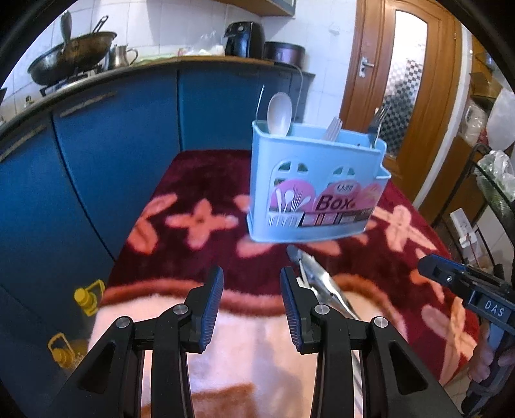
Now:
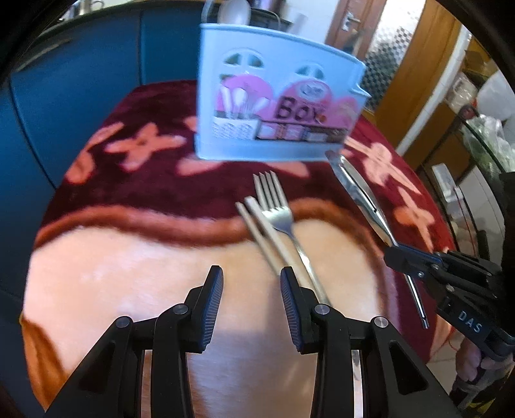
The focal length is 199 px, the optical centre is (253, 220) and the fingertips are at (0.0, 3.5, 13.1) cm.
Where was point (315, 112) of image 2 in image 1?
[347, 202]
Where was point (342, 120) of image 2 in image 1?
[368, 202]
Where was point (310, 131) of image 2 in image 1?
[343, 215]
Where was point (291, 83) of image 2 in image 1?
[328, 184]
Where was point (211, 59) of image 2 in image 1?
[267, 165]
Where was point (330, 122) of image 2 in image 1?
[358, 206]
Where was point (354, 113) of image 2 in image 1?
[378, 194]
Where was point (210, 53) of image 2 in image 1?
[266, 160]
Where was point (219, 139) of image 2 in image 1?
[271, 226]
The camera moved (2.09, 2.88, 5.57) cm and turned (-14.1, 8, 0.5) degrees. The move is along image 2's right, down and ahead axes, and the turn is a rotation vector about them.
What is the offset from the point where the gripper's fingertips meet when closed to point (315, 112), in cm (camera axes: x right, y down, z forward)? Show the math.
Match in image 1: (347, 202)
Lens distortion: too large to triangulate
Depth by eye ≈ 17.4 cm
Right of the camera ≈ 6.3 cm
Down from the camera ≈ -10.9 cm
Offset = (right, down, depth) − fingertips = (6.3, -10.9, 17.4) − (0.0, 3.5, 13.1) = (6.3, -14.4, 4.3) cm
Between the fingers? no
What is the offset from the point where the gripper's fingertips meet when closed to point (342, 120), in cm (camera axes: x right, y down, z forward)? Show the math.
Match in image 1: (368, 202)
Lens distortion: too large to triangulate
Depth by eye ≈ 19.2 cm
Right of the camera ≈ 10.3 cm
Down from the camera ≈ -11.6 cm
Offset = (right, down, depth) − fingertips = (10.3, -11.6, 19.2) − (0.0, 3.5, 13.1) = (10.3, -15.1, 6.1) cm
Between the fingers? no
